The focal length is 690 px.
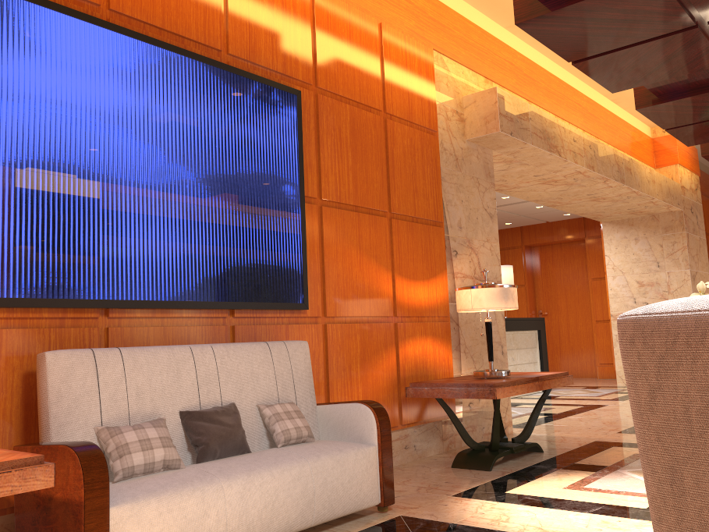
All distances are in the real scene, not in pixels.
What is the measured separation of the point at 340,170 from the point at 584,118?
523 cm

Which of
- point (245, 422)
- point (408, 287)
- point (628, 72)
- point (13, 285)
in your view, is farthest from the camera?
point (628, 72)

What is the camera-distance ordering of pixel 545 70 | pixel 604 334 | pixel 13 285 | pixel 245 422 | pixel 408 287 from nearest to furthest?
pixel 13 285 → pixel 245 422 → pixel 408 287 → pixel 545 70 → pixel 604 334

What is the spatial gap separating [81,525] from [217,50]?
9.12ft

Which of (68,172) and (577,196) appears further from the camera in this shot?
(577,196)

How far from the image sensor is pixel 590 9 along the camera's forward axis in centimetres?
509

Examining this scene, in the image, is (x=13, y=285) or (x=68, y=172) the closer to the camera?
(x=13, y=285)

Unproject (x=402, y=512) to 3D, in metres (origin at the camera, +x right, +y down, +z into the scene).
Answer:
(0.26, 1.32, 3.75)

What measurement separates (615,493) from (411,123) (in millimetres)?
3192

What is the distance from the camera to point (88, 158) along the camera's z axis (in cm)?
332

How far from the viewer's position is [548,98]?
807 cm

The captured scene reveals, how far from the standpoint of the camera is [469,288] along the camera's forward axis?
4976 millimetres

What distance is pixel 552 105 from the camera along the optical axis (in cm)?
814

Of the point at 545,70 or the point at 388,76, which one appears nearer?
the point at 388,76

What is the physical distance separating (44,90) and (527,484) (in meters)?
3.48

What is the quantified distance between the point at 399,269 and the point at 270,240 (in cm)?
142

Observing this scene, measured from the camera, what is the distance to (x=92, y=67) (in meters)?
3.39

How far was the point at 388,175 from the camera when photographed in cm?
536

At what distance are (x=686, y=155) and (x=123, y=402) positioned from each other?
35.8 feet

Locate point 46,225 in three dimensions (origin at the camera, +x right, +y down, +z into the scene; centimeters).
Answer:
(-140, -19, 313)

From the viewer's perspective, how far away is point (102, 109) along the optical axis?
11.2 feet

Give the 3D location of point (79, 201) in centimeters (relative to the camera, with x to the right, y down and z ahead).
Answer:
(-130, -31, 327)

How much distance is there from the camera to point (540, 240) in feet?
45.5
